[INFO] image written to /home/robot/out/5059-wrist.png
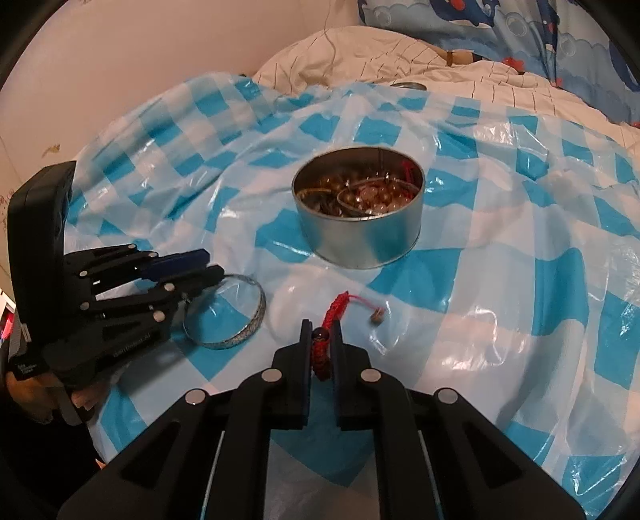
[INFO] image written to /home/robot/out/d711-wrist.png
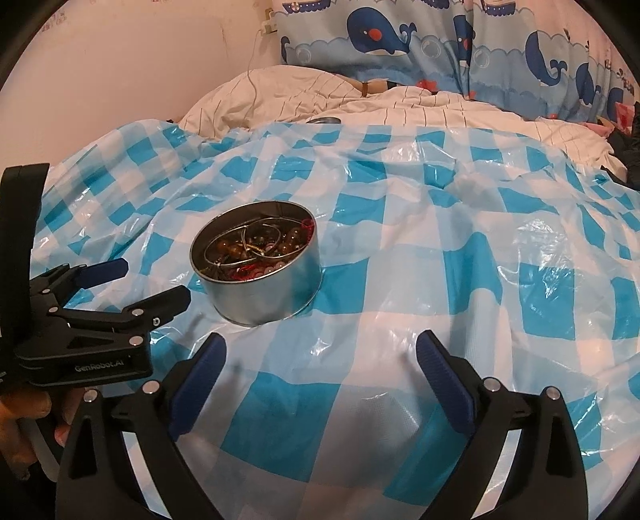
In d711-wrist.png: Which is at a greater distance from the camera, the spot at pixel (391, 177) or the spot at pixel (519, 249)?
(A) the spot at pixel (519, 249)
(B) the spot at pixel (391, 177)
(B)

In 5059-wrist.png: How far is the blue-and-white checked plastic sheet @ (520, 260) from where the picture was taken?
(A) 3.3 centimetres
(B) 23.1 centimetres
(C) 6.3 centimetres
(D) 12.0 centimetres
(D)

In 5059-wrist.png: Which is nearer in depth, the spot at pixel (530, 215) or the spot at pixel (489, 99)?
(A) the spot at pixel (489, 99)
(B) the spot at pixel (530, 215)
(B)

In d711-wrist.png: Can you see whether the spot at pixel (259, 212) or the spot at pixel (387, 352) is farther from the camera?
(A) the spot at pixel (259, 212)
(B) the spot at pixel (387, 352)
(A)

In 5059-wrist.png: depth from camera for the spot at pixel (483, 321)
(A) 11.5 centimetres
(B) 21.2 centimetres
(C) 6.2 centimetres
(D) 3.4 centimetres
(A)

